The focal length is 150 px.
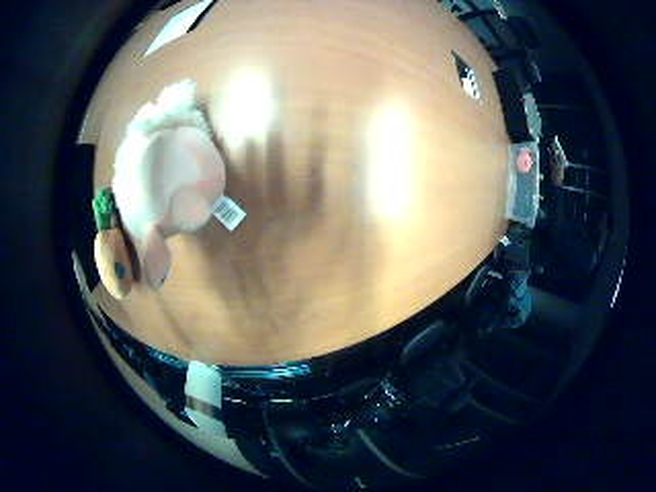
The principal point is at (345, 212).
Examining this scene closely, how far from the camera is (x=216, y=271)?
5.91 inches

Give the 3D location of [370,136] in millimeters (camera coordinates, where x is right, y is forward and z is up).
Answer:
(32, 205, 105)

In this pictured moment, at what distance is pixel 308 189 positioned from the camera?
0.605ft

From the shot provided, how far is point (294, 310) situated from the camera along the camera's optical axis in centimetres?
20.2

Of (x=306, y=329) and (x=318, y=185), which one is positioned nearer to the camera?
(x=318, y=185)

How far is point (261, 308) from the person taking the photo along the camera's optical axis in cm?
18.1

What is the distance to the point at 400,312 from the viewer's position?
30.8cm

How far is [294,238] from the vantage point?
0.19 metres

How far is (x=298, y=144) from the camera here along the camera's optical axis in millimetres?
170

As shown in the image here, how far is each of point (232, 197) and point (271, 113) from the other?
108mm

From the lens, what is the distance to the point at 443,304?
1.41m

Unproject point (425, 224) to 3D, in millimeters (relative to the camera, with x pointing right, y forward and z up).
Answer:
(153, 283, -28)

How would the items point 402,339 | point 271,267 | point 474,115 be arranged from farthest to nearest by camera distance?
point 402,339, point 474,115, point 271,267

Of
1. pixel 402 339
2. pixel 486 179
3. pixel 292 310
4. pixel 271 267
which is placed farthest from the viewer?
pixel 402 339

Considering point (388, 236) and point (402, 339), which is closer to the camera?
point (388, 236)

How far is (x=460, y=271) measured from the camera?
15.98 inches

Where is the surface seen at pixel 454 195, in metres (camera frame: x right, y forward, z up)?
(0.249, 0.313, 0.033)

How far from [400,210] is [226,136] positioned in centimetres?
26.8

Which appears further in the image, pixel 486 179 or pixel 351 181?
pixel 486 179

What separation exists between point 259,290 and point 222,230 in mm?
93

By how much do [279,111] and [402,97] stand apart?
0.20 m

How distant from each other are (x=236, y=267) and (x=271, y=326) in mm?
118

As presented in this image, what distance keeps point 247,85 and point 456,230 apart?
0.50 metres
